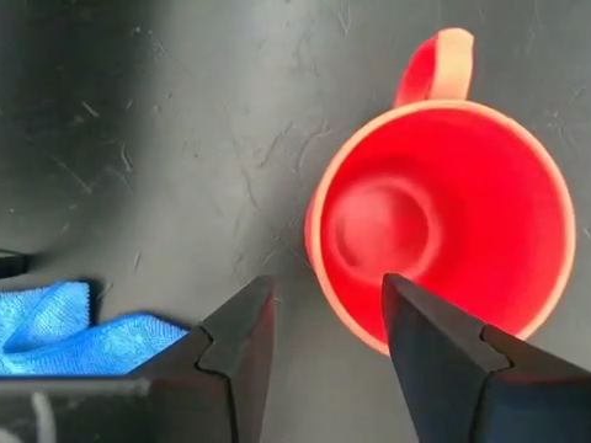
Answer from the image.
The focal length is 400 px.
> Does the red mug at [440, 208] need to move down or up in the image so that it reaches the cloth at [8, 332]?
down
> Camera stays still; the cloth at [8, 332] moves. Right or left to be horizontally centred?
right
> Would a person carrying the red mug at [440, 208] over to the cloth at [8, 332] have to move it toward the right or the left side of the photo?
left
